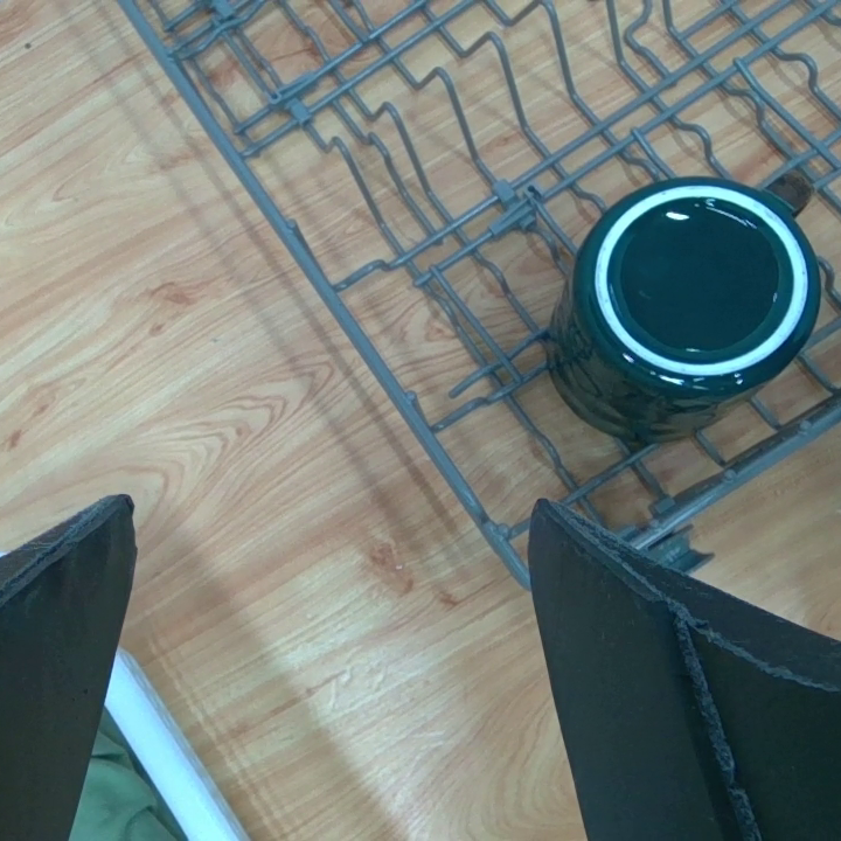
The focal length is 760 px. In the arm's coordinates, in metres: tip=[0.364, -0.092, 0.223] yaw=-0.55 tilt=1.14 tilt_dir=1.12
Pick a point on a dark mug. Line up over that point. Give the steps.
Dark mug: pixel (683, 319)
Going straight down, the gripper lands at: (429, 581)
Error right in the image ≈ 0.098 m
Error up in the image ≈ 0.083 m
Image right, in the arm's axes = (cos(yaw), sin(yaw)) = (cos(-0.55), sin(-0.55)) = (0.853, -0.523)
Image up, in the arm's axes = (-sin(yaw), cos(yaw)) = (0.523, 0.853)
Move = error right · image right + error up · image up = 0.098 · (0.853, -0.523) + 0.083 · (0.523, 0.853) = (0.127, 0.020) m
New position = tip + move = (0.364, -0.092) + (0.127, 0.020) = (0.491, -0.072) m
Length of the move = √(0.127² + 0.020²) = 0.129 m
Lined up before the move (within 0.02 m)? 0.129 ≥ 0.02, so no
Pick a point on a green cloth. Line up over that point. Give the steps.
Green cloth: pixel (133, 810)
Going straight down, the gripper lands at: (429, 581)
Error right in the image ≈ -0.120 m
Error up in the image ≈ -0.095 m
Image right, in the arm's axes = (cos(yaw), sin(yaw)) = (cos(-0.55), sin(-0.55)) = (0.853, -0.523)
Image up, in the arm's axes = (-sin(yaw), cos(yaw)) = (0.523, 0.853)
Move = error right · image right + error up · image up = -0.120 · (0.853, -0.523) + (-0.095) · (0.523, 0.853) = (-0.152, -0.018) m
New position = tip + move = (0.364, -0.092) + (-0.152, -0.018) = (0.212, -0.110) m
Length of the move = √((-0.152)² + (-0.018)²) = 0.153 m
Lined up before the move (within 0.02 m)? 0.153 ≥ 0.02, so no
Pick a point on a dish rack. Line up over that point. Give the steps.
Dish rack: pixel (435, 130)
Going straight down, the gripper lands at: (429, 581)
Error right in the image ≈ 0.009 m
Error up in the image ≈ 0.231 m
Image right, in the arm's axes = (cos(yaw), sin(yaw)) = (cos(-0.55), sin(-0.55)) = (0.853, -0.523)
Image up, in the arm's axes = (-sin(yaw), cos(yaw)) = (0.523, 0.853)
Move = error right · image right + error up · image up = 0.009 · (0.853, -0.523) + 0.231 · (0.523, 0.853) = (0.128, 0.192) m
New position = tip + move = (0.364, -0.092) + (0.128, 0.192) = (0.492, 0.100) m
Length of the move = √(0.128² + 0.192²) = 0.231 m
Lined up before the move (within 0.02 m)? 0.231 ≥ 0.02, so no
